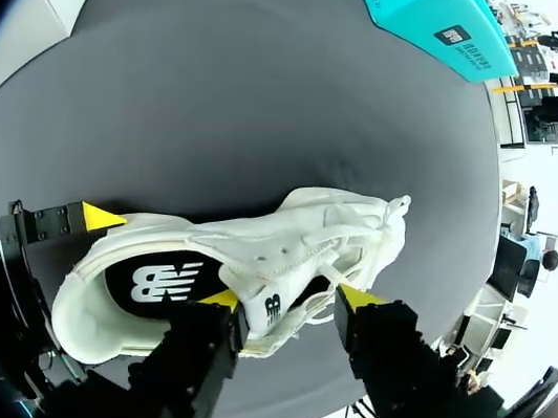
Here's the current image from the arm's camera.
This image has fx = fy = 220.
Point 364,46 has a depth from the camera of 21 cm.
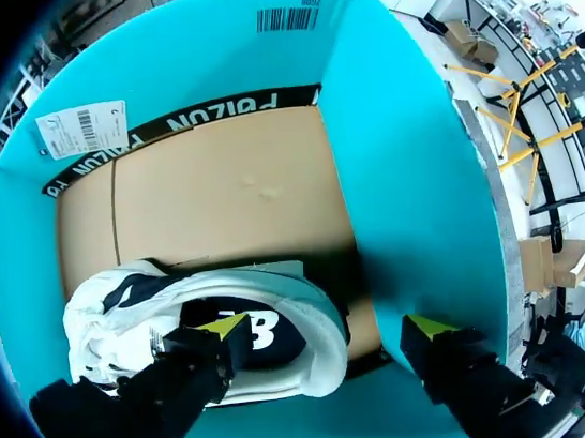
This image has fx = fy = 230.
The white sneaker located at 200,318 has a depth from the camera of 14 cm.
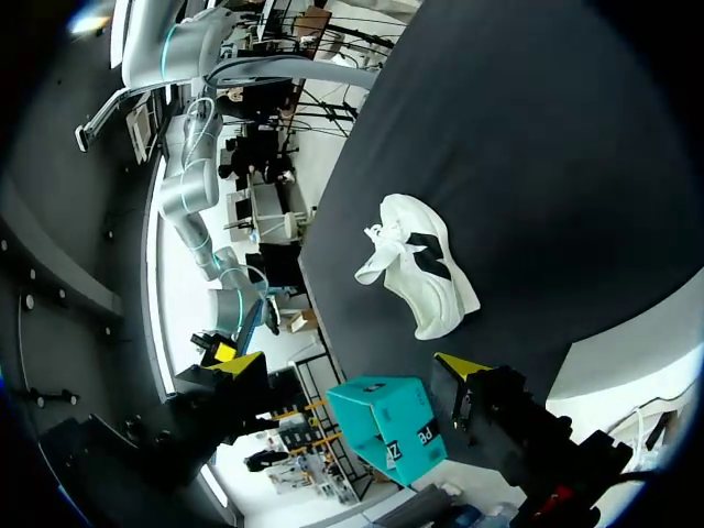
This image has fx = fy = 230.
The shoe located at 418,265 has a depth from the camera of 36 cm.
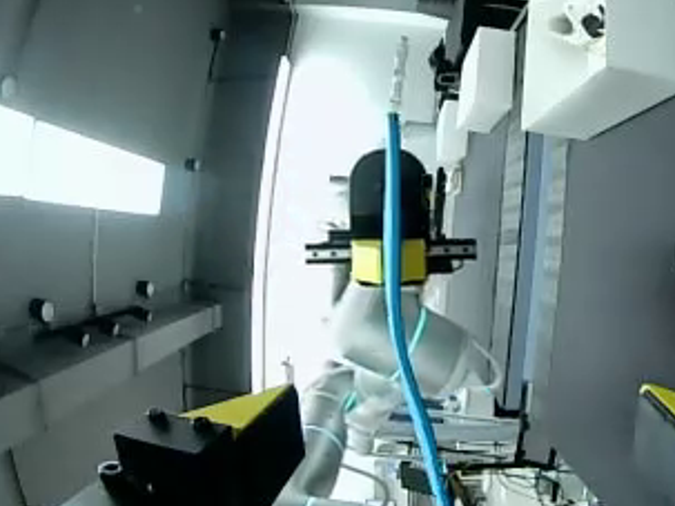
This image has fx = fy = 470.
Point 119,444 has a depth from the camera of 8 cm.
